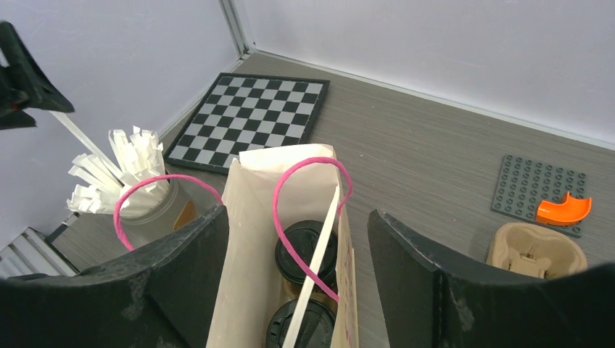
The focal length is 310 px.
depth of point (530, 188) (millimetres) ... 545
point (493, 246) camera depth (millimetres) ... 439
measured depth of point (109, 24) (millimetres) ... 662
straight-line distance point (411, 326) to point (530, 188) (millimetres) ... 582
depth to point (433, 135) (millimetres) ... 654
